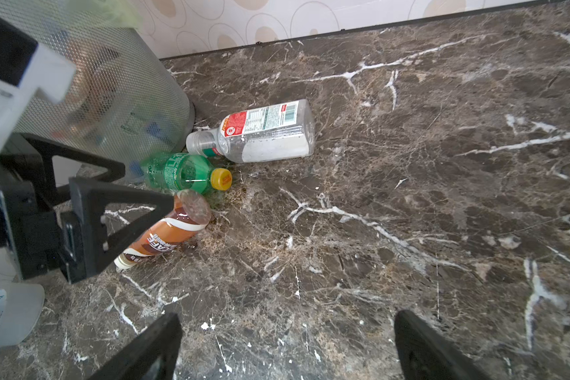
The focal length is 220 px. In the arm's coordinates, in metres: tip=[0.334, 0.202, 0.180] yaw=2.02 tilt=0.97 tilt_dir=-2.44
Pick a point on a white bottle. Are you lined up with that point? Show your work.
White bottle: pixel (271, 133)
Where the gripper would land if it went straight down: (340, 320)
Error right in the image: about -0.060 m
Error up in the image: about 0.202 m
Image right, in the arm's axes = (cos(yaw), sin(yaw)) = (cos(2.02), sin(2.02)) = (-0.434, 0.901)
Image up, in the arm's axes = (-sin(yaw), cos(yaw)) = (-0.901, -0.434)
Move = error right * image right + error up * image up = -0.060 * (-0.434, 0.901) + 0.202 * (-0.901, -0.434) = (-0.156, -0.142) m
Goal = tip + move = (0.334, 0.202) + (-0.156, -0.142) = (0.178, 0.060) m
Length of the move = sqrt((-0.156)^2 + (-0.142)^2) = 0.211 m
Lined up (within 0.02 m)? 0.211 >= 0.02, so no
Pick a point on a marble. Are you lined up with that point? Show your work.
Marble: pixel (438, 212)
Where the gripper would land if it went straight down: (340, 320)
Error right in the image: about 0.115 m
Error up in the image: about 0.099 m
Image right, in the arm's axes = (cos(yaw), sin(yaw)) = (cos(2.02), sin(2.02)) = (-0.434, 0.901)
Image up, in the arm's axes = (-sin(yaw), cos(yaw)) = (-0.901, -0.434)
Move = error right * image right + error up * image up = 0.115 * (-0.434, 0.901) + 0.099 * (-0.901, -0.434) = (-0.139, 0.061) m
Goal = tip + move = (0.334, 0.202) + (-0.139, 0.061) = (0.195, 0.263) m
Length of the move = sqrt((-0.139)^2 + 0.061^2) = 0.152 m
Lined up (within 0.02 m)? 0.152 >= 0.02, so no
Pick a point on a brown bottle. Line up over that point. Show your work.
Brown bottle: pixel (187, 219)
Where the gripper would land if it went straight down: (340, 320)
Error right in the image: about -0.179 m
Error up in the image: about 0.107 m
Image right, in the arm's axes = (cos(yaw), sin(yaw)) = (cos(2.02), sin(2.02)) = (-0.434, 0.901)
Image up, in the arm's axes = (-sin(yaw), cos(yaw)) = (-0.901, -0.434)
Move = error right * image right + error up * image up = -0.179 * (-0.434, 0.901) + 0.107 * (-0.901, -0.434) = (-0.019, -0.208) m
Goal = tip + move = (0.334, 0.202) + (-0.019, -0.208) = (0.315, -0.006) m
Length of the move = sqrt((-0.019)^2 + (-0.208)^2) = 0.209 m
Already lined up (within 0.02 m)? 0.209 >= 0.02, so no
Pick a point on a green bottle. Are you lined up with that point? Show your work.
Green bottle: pixel (178, 171)
Where the gripper would land if it went straight down: (340, 320)
Error right in the image: about -0.205 m
Error up in the image: about 0.178 m
Image right, in the arm's axes = (cos(yaw), sin(yaw)) = (cos(2.02), sin(2.02)) = (-0.434, 0.901)
Image up, in the arm's axes = (-sin(yaw), cos(yaw)) = (-0.901, -0.434)
Move = error right * image right + error up * image up = -0.205 * (-0.434, 0.901) + 0.178 * (-0.901, -0.434) = (-0.071, -0.262) m
Goal = tip + move = (0.334, 0.202) + (-0.071, -0.262) = (0.263, -0.060) m
Length of the move = sqrt((-0.071)^2 + (-0.262)^2) = 0.271 m
Lined up (within 0.02 m)? 0.271 >= 0.02, so no
